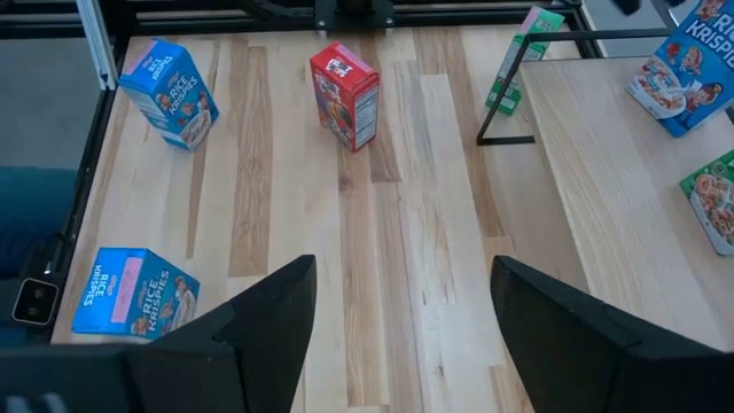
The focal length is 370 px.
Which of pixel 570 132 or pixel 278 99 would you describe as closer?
pixel 570 132

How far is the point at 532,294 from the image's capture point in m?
0.082

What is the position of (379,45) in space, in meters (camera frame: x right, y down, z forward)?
(0.013, -0.268, 0.604)

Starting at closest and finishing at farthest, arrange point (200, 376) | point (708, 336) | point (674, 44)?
point (200, 376), point (708, 336), point (674, 44)

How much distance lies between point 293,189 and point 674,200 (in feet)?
1.343

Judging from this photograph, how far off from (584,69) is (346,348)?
39.5cm

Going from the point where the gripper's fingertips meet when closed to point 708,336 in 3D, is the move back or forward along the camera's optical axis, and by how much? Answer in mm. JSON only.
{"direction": "forward", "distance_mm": 170}

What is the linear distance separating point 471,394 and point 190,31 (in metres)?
0.667

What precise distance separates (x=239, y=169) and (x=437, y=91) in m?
0.315

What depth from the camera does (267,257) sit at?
1.480ft

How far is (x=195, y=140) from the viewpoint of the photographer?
504 millimetres

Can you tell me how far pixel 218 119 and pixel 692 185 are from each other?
557 mm

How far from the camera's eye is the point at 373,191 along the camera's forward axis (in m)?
0.492

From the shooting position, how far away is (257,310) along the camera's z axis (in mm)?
69

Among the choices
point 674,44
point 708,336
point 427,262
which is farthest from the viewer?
point 427,262

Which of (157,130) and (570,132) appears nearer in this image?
(570,132)

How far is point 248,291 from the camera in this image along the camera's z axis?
7.8cm

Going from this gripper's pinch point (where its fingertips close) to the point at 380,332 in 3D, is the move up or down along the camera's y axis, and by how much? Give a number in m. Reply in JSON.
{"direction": "down", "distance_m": 0.120}

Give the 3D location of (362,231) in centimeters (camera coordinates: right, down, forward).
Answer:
(-1.0, 2.8, 46.9)

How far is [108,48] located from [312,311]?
0.633 metres

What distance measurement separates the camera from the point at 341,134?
19.79 inches

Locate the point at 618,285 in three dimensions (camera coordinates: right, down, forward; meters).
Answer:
(0.199, 0.061, 0.295)

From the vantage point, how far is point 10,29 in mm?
579

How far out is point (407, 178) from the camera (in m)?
0.502

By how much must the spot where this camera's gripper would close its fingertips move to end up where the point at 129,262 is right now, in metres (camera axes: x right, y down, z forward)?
(-0.221, 0.028, 0.210)

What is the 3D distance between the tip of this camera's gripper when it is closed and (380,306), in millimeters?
334
